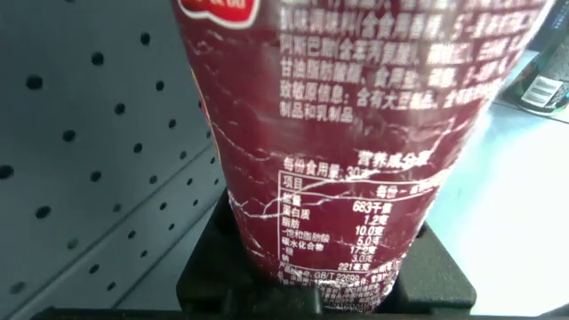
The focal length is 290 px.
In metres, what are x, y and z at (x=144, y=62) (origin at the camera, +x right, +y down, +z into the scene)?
(-0.068, -0.048, 0.139)

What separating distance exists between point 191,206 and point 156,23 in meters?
0.13

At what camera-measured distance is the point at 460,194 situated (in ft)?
0.86

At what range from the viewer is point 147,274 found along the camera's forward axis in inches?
7.54

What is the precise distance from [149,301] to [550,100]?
456 mm

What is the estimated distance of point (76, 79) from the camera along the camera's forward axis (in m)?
0.11

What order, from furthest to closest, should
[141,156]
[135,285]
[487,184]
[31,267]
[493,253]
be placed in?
[487,184] > [493,253] > [135,285] > [141,156] > [31,267]

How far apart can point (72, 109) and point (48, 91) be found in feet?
0.04

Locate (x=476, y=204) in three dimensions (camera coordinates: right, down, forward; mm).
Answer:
(169, 37, 255)

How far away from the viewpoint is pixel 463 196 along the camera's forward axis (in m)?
0.26

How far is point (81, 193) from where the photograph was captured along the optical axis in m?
0.13

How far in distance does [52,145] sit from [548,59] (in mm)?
453

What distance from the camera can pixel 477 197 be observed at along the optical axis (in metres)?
0.26

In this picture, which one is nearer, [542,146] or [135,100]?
[135,100]

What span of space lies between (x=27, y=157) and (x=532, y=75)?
0.47m

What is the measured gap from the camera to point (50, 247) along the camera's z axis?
0.13 meters

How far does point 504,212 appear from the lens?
251 millimetres

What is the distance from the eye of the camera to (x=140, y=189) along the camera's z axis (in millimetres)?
165

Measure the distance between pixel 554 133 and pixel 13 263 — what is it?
0.49 meters

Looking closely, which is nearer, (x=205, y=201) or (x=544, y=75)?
(x=205, y=201)

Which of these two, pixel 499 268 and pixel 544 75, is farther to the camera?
pixel 544 75

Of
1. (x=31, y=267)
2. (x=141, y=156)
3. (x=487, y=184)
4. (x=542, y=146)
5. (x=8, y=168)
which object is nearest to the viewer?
(x=8, y=168)

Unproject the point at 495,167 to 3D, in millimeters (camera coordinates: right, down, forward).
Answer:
(214, 5, 293)
